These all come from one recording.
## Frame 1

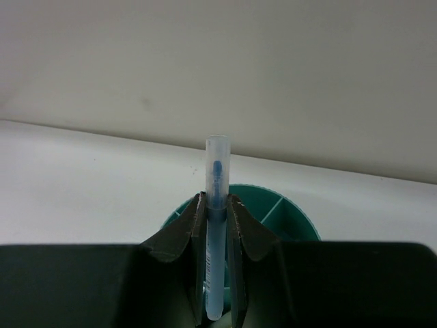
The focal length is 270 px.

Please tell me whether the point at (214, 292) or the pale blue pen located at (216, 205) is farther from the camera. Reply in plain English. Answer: Of the point at (214, 292) and the pale blue pen located at (216, 205), the one with the larger depth is the point at (214, 292).
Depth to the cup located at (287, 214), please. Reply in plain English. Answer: By my estimate, the cup located at (287, 214) is 10.0 inches from the camera.
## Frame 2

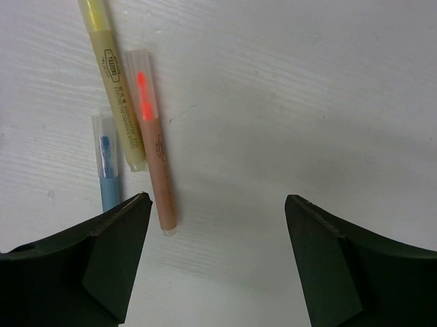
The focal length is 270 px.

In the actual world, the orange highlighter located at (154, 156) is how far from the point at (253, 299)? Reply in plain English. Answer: Measured in 3D, the distance from the orange highlighter located at (154, 156) to the point at (253, 299) is 5.6 inches.
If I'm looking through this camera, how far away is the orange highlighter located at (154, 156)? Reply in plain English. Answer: The camera depth at the orange highlighter located at (154, 156) is 6.5 inches.
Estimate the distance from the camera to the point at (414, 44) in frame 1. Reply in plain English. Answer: The point at (414, 44) in frame 1 appears at a camera distance of 9.0 inches.
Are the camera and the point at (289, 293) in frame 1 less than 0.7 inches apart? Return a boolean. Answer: false
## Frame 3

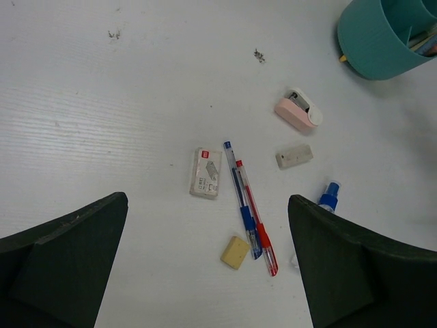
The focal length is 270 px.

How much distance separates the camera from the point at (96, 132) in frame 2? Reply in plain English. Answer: The camera is separated from the point at (96, 132) in frame 2 by 6.5 inches.
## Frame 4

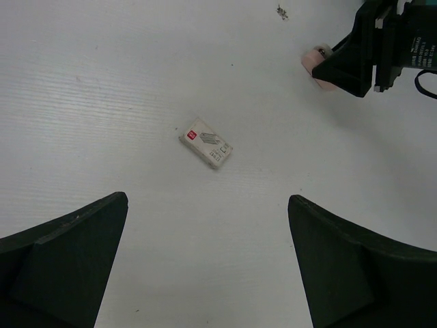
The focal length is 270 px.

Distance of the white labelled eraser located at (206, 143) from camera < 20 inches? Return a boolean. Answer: true
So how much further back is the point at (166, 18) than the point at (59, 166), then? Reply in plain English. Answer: From the camera, the point at (166, 18) is more distant than the point at (59, 166) by 2.1 inches.
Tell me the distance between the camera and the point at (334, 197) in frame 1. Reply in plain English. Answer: The camera depth at the point at (334, 197) in frame 1 is 13.5 inches.
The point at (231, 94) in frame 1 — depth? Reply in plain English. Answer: The range from the camera to the point at (231, 94) in frame 1 is 13.4 inches.
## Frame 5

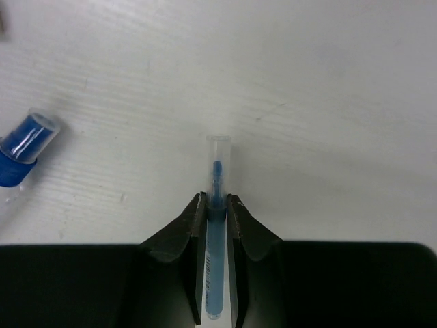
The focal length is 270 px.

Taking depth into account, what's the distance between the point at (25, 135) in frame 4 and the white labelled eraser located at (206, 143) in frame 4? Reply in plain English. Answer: The actual distance between the point at (25, 135) in frame 4 and the white labelled eraser located at (206, 143) in frame 4 is close to 7.0 inches.
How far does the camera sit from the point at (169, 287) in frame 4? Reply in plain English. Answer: From where the picture was taken, the point at (169, 287) in frame 4 is about 11.1 inches away.
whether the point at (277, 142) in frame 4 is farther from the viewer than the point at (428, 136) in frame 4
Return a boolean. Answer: false
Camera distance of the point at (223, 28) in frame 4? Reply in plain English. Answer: The estimated depth of the point at (223, 28) in frame 4 from the camera is 13.2 inches.
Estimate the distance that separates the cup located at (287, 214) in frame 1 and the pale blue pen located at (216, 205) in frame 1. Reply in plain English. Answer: From the cup located at (287, 214) in frame 1 to the pale blue pen located at (216, 205) in frame 1 it is 5.4 inches.
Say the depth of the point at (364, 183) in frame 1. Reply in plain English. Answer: The estimated depth of the point at (364, 183) in frame 1 from the camera is 13.7 inches.
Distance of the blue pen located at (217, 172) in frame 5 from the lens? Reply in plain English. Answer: The picture puts the blue pen located at (217, 172) in frame 5 at a depth of 6.0 inches.
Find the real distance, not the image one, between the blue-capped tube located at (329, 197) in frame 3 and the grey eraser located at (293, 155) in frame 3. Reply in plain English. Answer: The distance separating the blue-capped tube located at (329, 197) in frame 3 and the grey eraser located at (293, 155) in frame 3 is roughly 2.9 inches.
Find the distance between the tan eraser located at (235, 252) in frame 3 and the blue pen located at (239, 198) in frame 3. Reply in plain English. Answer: A straight line from the tan eraser located at (235, 252) in frame 3 to the blue pen located at (239, 198) in frame 3 would be 2.6 inches long.
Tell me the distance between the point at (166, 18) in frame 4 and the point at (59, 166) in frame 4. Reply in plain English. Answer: As the crow flies, the point at (166, 18) in frame 4 to the point at (59, 166) in frame 4 is 8.1 inches.
